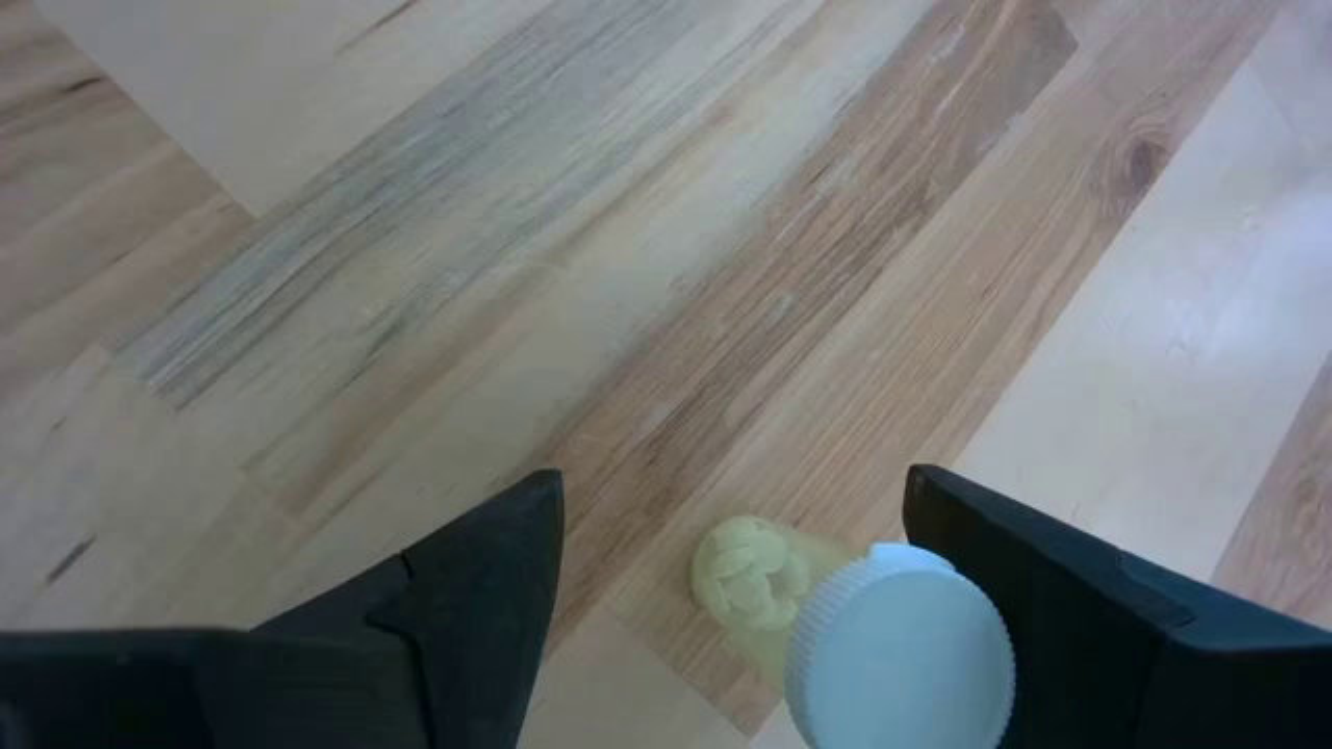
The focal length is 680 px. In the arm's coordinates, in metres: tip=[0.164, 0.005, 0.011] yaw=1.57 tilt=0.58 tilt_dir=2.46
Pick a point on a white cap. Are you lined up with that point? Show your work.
White cap: pixel (900, 656)
Spot straight below the gripper: (679, 489)
Offset right in the image ≈ -0.002 m
Offset up in the image ≈ -0.013 m
Image right, in the arm's axes = (cos(yaw), sin(yaw)) = (cos(1.57), sin(1.57)) = (0.001, 1.000)
Image up, in the arm's axes = (-sin(yaw), cos(yaw)) = (-1.000, 0.001)
Move = offset right × image right + offset up × image up = -0.002 × (0.001, 1.000) + (-0.013) × (-1.000, 0.001) = (0.013, -0.002) m
New position = tip + move = (0.164, 0.005) + (0.013, -0.002) = (0.177, 0.003) m
Length of the move = √(0.013² + (-0.002)²) = 0.013 m
Lined up (within 0.02 m)? 0.013 < 0.02, so yes
